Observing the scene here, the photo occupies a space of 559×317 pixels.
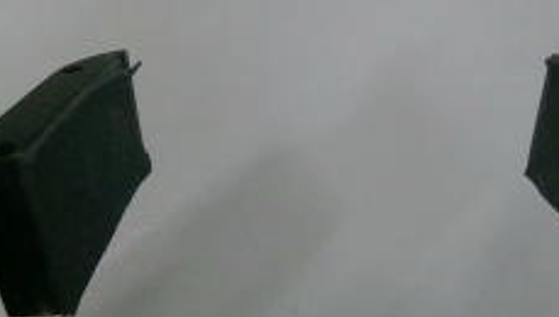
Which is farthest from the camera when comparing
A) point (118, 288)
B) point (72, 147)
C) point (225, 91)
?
point (225, 91)

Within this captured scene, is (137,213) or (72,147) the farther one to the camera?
(137,213)

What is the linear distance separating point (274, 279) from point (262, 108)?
0.153 feet

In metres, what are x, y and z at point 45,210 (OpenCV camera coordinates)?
(-0.031, 0.007, 0.073)

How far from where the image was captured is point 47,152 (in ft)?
0.243

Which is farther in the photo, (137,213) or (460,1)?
(460,1)

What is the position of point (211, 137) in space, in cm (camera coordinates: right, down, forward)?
(-1.8, -0.6, 14.4)

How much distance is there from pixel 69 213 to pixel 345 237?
0.248 feet

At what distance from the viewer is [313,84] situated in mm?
152

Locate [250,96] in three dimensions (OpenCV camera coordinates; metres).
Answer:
(-0.008, -0.018, 0.149)

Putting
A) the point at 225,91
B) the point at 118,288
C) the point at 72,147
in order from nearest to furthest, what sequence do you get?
1. the point at 72,147
2. the point at 118,288
3. the point at 225,91

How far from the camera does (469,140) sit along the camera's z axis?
0.150 meters

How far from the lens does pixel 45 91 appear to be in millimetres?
87

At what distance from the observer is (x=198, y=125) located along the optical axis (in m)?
0.144

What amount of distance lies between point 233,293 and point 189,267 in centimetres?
1.3

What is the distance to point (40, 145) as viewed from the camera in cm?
7.3

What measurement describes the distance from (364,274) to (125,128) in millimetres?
70

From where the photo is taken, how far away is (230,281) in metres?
0.131

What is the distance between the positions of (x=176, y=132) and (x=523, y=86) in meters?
0.104

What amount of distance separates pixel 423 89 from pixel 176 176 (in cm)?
7.5

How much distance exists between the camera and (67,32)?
0.495 ft

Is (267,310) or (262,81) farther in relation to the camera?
(262,81)

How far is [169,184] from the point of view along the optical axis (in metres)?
0.138
